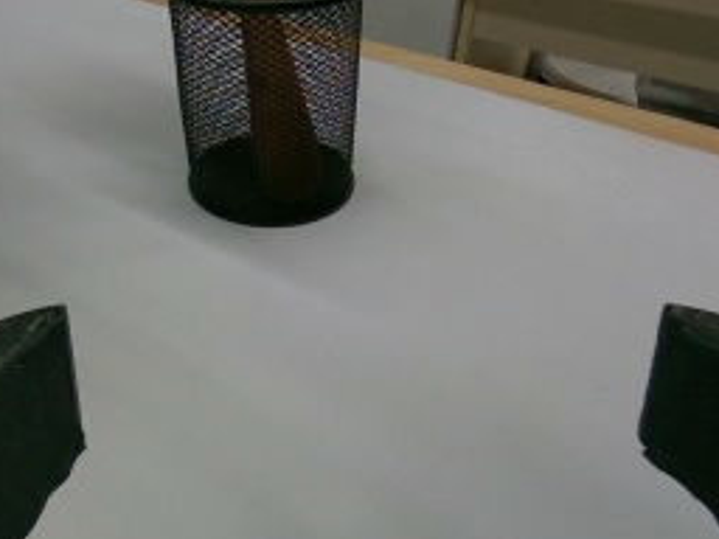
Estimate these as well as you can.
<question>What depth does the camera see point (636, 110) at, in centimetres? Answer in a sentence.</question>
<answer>The distance from the camera to point (636, 110) comes out to 46.3 cm.</answer>
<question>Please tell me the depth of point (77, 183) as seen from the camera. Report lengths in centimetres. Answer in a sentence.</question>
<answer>Point (77, 183) is at a depth of 29.6 cm.</answer>
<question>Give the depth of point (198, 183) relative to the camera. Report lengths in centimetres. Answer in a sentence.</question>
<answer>Seen from the camera, point (198, 183) lies at a depth of 28.3 cm.</answer>
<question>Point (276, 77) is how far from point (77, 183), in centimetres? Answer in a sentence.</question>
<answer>In the real scene, point (77, 183) and point (276, 77) are separated by 12.5 cm, point to point.</answer>
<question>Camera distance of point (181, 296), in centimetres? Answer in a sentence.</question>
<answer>The z-distance from the camera to point (181, 296) is 23.7 cm.</answer>
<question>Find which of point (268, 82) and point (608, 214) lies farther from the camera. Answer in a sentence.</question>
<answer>Of point (268, 82) and point (608, 214), the more remote from the camera is point (608, 214).</answer>
